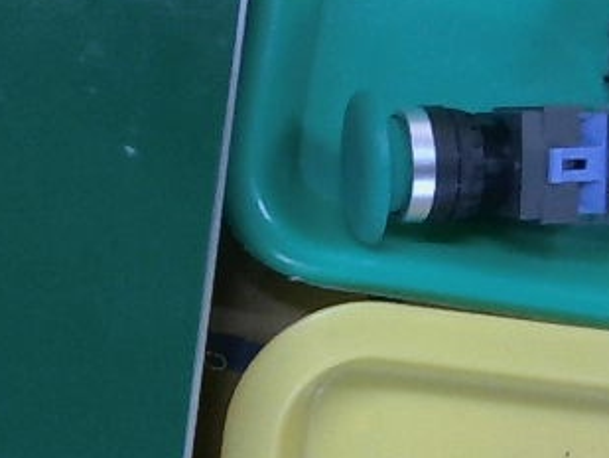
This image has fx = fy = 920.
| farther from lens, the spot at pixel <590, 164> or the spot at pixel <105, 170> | the spot at pixel <590, 164> |
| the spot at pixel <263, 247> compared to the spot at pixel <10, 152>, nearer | the spot at pixel <10, 152> |
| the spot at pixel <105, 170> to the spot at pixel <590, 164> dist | 11.5 cm |
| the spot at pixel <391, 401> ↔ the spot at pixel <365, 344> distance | 3.8 cm |
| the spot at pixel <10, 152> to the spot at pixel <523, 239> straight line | 13.7 cm |
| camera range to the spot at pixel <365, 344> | 22.8 cm |
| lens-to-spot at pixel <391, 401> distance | 25.9 cm |
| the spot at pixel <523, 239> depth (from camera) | 24.9 cm |
